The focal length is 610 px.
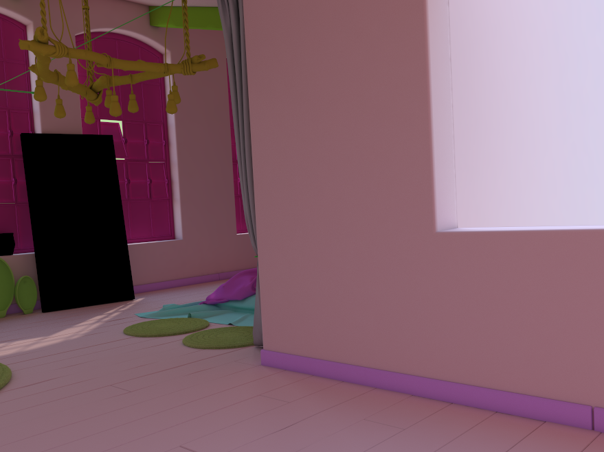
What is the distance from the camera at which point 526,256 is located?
2.96 m

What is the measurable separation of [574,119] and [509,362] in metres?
2.85

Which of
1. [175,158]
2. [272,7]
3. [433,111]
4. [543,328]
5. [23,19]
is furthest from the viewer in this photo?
[175,158]

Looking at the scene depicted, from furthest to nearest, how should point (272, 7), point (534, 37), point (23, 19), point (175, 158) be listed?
point (175, 158)
point (23, 19)
point (534, 37)
point (272, 7)

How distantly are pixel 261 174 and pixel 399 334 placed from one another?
4.79ft

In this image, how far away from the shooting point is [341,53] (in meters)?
3.65

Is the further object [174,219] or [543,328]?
[174,219]

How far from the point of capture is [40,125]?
7709 mm

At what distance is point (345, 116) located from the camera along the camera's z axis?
12.0 feet

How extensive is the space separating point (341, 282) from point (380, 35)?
146 centimetres

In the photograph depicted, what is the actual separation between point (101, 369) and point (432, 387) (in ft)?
7.96

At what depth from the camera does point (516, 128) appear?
4248 mm

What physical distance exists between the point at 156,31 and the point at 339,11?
239 inches

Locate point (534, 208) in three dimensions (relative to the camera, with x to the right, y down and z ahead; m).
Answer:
(1.71, -0.13, 4.47)

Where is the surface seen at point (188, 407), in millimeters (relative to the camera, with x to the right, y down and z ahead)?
(-643, 1029, 3429)

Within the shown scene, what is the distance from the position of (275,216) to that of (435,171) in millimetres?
1235

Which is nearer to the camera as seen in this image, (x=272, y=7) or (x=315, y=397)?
(x=315, y=397)

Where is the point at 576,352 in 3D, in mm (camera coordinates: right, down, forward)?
(1277, 588, 2819)

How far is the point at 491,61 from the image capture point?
13.0 ft

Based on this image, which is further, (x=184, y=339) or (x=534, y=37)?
(x=184, y=339)

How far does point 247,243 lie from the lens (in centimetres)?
1022

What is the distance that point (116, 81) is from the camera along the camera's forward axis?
19.6ft

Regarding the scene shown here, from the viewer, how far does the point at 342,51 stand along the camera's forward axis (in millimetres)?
3642
